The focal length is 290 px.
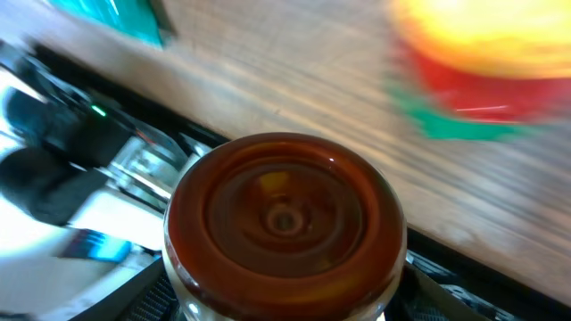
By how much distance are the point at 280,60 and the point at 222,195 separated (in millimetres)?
94

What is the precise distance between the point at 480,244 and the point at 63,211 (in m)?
0.38

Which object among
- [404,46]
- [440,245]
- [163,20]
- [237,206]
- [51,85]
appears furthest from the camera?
[51,85]

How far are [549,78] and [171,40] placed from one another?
192 mm

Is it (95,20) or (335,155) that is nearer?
(335,155)

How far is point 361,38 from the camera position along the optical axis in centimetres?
11.3

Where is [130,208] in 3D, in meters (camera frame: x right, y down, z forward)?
(-0.200, 0.064, 0.378)

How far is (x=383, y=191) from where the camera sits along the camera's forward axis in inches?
3.20

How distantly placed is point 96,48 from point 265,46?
0.695ft

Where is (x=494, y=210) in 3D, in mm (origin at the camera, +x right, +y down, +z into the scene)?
(127, 31, 172)

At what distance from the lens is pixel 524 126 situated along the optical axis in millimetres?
110

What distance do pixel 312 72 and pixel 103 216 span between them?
12.64 inches

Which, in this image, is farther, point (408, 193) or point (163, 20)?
point (408, 193)

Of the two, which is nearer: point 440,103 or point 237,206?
point 237,206

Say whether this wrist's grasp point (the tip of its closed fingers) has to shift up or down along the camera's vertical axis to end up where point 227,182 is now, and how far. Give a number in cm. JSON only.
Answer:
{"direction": "up", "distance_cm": 2.8}

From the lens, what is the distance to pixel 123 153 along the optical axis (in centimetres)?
32.8

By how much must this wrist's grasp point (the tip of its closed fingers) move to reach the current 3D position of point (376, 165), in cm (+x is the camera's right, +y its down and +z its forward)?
(6.4, -3.1, 10.1)

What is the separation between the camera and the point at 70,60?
0.35 meters

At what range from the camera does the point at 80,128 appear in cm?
31.0

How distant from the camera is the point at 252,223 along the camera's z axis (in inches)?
3.05

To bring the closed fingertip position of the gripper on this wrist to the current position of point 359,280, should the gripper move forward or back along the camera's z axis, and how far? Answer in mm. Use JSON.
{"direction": "back", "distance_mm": 31}

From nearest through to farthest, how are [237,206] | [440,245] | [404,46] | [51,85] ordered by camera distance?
[237,206] → [404,46] → [440,245] → [51,85]

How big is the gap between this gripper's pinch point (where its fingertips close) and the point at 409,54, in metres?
0.09

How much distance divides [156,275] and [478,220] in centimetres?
20.0

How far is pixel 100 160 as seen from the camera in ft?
1.03

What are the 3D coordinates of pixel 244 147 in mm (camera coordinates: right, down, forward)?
(-12, -4, 88)

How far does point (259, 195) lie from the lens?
0.08 m
